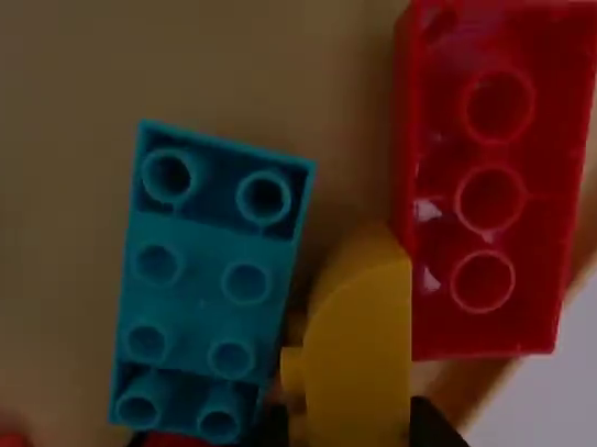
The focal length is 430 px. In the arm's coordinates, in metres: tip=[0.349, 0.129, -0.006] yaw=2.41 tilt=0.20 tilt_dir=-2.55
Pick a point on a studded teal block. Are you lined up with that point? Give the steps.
Studded teal block: pixel (208, 275)
Spot straight below the gripper: (351, 423)
Error right in the image ≈ -0.028 m
Error up in the image ≈ 0.035 m
Image right, in the arm's axes = (cos(yaw), sin(yaw)) = (cos(2.41), sin(2.41)) = (-0.744, 0.668)
Image up, in the arm's axes = (-sin(yaw), cos(yaw)) = (-0.668, -0.744)
Move = error right · image right + error up · image up = -0.028 · (-0.744, 0.668) + 0.035 · (-0.668, -0.744) = (-0.003, -0.045) m
Target = tip + move = (0.349, 0.129) + (-0.003, -0.045) = (0.346, 0.084) m
Distance to move = √((-0.003)² + (-0.045)²) = 0.045 m
Lined up (within 0.02 m)? 0.045 ≥ 0.02, so no
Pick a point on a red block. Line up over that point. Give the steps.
Red block: pixel (494, 187)
Spot straight below the gripper: (351, 423)
Error right in the image ≈ 0.026 m
Error up in the image ≈ 0.052 m
Image right, in the arm's axes = (cos(yaw), sin(yaw)) = (cos(2.41), sin(2.41)) = (-0.744, 0.668)
Image up, in the arm's axes = (-sin(yaw), cos(yaw)) = (-0.668, -0.744)
Move = error right · image right + error up · image up = 0.026 · (-0.744, 0.668) + 0.052 · (-0.668, -0.744) = (-0.054, -0.021) m
Target = tip + move = (0.349, 0.129) + (-0.054, -0.021) = (0.295, 0.108) m
Distance to move = √((-0.054)² + (-0.021)²) = 0.058 m
Lined up to begin with (within 0.02 m)? 0.058 ≥ 0.02, so no
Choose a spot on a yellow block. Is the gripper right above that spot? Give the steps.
Yellow block: pixel (362, 372)
Spot straight below the gripper: (351, 423)
Error right in the image ≈ 0.000 m
Error up in the image ≈ 0.019 m
Image right, in the arm's axes = (cos(yaw), sin(yaw)) = (cos(2.41), sin(2.41)) = (-0.744, 0.668)
Image up, in the arm's axes = (-sin(yaw), cos(yaw)) = (-0.668, -0.744)
Move = error right · image right + error up · image up = 0.000 · (-0.744, 0.668) + 0.019 · (-0.668, -0.744) = (-0.013, -0.014) m
Target = tip + move = (0.349, 0.129) + (-0.013, -0.014) = (0.336, 0.115) m
Distance to move = √((-0.013)² + (-0.014)²) = 0.019 m
Lined up (within 0.02 m)? 0.019 < 0.02, so yes
